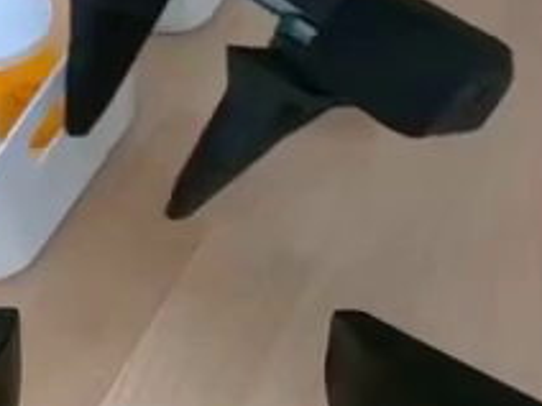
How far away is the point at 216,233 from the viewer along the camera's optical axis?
362 mm

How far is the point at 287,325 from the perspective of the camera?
0.339m

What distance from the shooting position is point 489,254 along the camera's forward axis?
1.188ft

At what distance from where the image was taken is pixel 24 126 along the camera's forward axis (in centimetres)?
29.2

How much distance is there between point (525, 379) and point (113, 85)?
188 millimetres

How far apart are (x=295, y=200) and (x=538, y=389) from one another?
0.392 feet

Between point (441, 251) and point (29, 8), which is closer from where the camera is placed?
point (29, 8)

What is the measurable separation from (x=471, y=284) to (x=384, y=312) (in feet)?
0.123

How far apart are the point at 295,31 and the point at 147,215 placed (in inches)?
5.74

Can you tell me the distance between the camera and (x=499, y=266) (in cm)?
35.9

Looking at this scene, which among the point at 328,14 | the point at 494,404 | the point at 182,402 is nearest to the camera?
the point at 494,404

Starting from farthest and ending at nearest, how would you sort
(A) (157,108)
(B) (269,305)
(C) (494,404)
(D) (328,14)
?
(A) (157,108) > (B) (269,305) > (D) (328,14) > (C) (494,404)

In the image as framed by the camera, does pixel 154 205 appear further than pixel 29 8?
Yes

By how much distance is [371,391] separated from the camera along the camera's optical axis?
94mm

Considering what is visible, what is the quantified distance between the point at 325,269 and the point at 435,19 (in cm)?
14.8

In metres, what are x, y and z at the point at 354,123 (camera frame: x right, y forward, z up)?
(0.036, 0.398, 0.036)

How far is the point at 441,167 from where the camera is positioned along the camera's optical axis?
385mm

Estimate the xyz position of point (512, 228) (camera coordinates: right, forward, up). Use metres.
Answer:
(0.097, 0.369, -0.011)

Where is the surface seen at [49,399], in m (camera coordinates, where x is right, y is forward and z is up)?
(-0.087, 0.316, -0.078)

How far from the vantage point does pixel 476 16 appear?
43.7 cm

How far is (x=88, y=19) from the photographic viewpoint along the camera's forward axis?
281 millimetres

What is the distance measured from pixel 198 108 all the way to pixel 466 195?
126mm

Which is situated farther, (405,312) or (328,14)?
(405,312)
